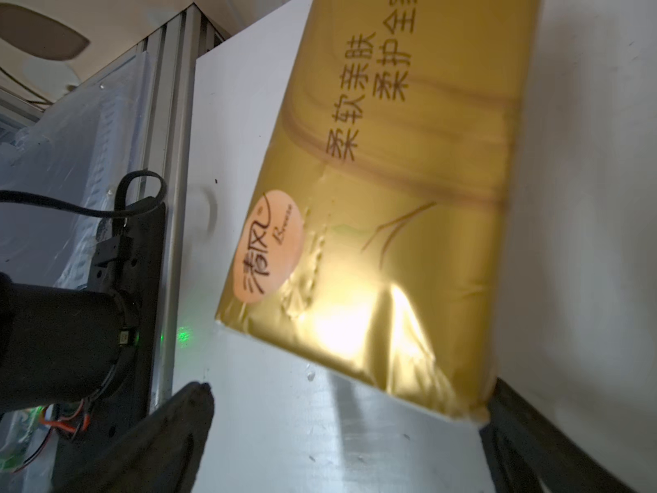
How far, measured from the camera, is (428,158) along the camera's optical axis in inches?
2.89

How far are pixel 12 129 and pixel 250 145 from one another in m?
0.406

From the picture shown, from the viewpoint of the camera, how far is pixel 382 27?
0.087 meters

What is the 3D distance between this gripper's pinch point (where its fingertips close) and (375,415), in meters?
0.038

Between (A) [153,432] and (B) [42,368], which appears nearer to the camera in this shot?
(A) [153,432]

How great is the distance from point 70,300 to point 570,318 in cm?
24.8

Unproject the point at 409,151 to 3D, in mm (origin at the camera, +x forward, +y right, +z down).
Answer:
(76, 23, -25)

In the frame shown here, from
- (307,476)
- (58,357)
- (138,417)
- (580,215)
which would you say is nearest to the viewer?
(580,215)

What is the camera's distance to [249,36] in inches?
9.12

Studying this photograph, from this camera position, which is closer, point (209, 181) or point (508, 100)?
point (508, 100)

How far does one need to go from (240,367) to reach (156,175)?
0.154m

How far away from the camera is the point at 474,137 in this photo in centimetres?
7.2

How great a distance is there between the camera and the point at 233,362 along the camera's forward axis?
0.160 m

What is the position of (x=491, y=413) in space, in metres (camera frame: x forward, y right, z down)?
(0.082, 0.049, 0.046)

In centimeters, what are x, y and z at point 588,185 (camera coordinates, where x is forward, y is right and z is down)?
(10.9, 10.6, -2.3)

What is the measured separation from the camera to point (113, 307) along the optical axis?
0.180 m

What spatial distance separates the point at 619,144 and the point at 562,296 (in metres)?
0.063

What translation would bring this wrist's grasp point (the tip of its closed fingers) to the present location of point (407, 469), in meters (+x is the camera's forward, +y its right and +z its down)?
(0.018, 0.029, 0.036)

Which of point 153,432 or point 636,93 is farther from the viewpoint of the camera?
point 636,93

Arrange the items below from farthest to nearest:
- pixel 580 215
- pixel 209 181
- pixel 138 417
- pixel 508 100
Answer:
pixel 209 181 → pixel 138 417 → pixel 580 215 → pixel 508 100

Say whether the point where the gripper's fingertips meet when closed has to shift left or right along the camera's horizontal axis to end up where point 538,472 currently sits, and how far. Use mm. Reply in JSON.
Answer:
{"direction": "right", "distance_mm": 44}

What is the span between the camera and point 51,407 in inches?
7.64

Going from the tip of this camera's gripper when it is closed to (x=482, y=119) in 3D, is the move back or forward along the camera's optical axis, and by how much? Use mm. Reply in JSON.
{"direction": "back", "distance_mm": 23}

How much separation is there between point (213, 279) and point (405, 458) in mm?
140

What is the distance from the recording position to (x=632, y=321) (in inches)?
3.75

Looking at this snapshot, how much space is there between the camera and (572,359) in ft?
0.327
